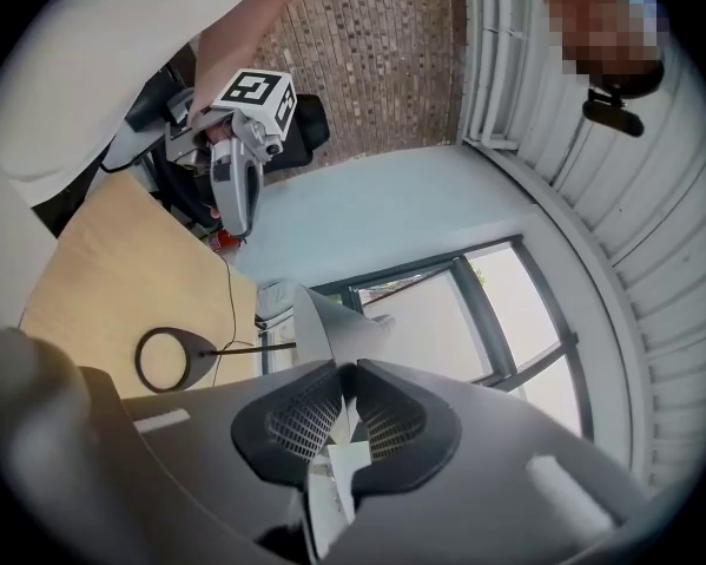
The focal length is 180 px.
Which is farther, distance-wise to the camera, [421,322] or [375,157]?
[375,157]

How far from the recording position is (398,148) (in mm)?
1491

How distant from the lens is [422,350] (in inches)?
44.10

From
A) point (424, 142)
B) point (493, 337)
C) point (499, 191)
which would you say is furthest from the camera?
point (424, 142)

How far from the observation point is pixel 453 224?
1049mm

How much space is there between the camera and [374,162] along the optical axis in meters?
1.474

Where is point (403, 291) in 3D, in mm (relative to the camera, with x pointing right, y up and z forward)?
(384, -73, 1324)

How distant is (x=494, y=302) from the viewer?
1.086 metres

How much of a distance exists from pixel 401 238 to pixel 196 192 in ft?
3.858

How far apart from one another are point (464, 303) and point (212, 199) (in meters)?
1.391

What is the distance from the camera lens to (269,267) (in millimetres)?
1093

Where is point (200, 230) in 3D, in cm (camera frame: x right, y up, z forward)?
(-115.7, 38.5, 106.8)

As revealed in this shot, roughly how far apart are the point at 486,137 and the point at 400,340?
1.788 m

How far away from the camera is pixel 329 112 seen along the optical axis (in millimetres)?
1109

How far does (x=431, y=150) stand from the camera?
57.77 inches

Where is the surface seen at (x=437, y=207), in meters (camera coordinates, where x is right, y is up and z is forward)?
(0.600, 0.526, 1.127)

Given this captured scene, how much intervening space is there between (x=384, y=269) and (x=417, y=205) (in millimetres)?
513

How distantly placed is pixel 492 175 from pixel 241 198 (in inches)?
75.92

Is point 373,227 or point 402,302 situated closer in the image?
point 373,227

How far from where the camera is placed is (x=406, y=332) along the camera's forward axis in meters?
1.198

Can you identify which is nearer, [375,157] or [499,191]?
[499,191]

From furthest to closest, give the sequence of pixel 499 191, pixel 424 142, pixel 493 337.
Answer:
pixel 424 142 > pixel 499 191 > pixel 493 337

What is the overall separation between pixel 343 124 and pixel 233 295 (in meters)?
1.605
